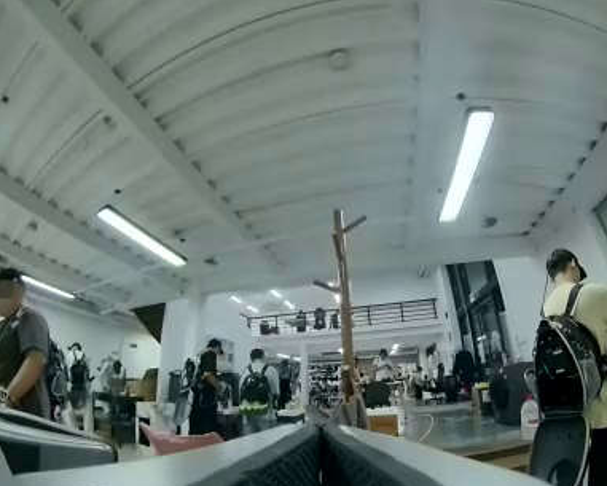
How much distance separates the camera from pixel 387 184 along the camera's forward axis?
2.603 meters

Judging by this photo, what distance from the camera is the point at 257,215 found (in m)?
3.046

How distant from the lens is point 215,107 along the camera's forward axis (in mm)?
1895

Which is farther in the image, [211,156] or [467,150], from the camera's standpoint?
[211,156]

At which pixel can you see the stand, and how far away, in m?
[346, 314], 0.731 m

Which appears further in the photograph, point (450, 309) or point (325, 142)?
point (450, 309)

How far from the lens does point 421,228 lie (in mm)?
3219

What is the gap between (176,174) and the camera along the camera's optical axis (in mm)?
2214

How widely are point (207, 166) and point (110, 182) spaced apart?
1187mm

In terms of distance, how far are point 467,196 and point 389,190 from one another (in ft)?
3.349

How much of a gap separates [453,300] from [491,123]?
19.482 feet

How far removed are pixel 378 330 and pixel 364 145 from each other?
568.4 cm

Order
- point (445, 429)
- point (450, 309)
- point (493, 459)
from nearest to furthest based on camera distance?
point (493, 459)
point (445, 429)
point (450, 309)

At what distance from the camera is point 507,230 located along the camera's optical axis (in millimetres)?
3119

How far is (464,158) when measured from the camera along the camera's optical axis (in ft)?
5.572

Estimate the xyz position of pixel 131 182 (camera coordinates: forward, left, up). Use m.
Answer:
(2.434, 1.876, 0.744)

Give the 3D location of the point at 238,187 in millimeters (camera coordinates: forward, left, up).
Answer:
(2642, 702, 615)

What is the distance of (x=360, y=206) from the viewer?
2918mm
